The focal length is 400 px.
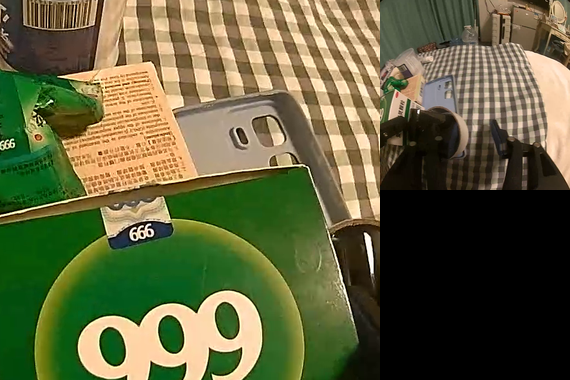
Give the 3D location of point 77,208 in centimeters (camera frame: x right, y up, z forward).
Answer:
(-2.5, -0.4, 8.6)

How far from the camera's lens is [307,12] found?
264 millimetres

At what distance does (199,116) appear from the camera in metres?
0.20

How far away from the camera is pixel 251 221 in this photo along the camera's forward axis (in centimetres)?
9.2

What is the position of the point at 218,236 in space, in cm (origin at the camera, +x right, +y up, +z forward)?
(0.6, -1.0, 8.9)

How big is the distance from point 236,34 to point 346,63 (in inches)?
3.20

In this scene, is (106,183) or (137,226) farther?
(106,183)

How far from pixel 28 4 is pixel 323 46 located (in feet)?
0.66

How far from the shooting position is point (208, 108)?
0.667 ft

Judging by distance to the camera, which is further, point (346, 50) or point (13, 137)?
point (346, 50)

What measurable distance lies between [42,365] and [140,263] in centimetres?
3.1

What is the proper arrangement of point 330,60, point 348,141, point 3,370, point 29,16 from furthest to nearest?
point 330,60, point 348,141, point 29,16, point 3,370

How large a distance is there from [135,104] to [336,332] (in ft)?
0.38

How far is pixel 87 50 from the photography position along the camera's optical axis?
15.4 centimetres

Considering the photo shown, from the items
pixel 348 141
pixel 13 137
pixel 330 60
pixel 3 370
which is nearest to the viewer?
pixel 3 370

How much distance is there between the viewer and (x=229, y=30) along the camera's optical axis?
23.8cm

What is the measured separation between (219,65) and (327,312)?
0.17 metres

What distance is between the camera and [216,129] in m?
0.20

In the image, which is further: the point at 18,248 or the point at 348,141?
the point at 348,141

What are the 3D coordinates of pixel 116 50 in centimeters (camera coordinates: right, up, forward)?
(-3.4, 6.5, 17.6)

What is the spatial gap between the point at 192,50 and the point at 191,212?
0.525ft

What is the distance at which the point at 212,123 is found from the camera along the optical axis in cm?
20.2

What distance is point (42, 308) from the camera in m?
0.08
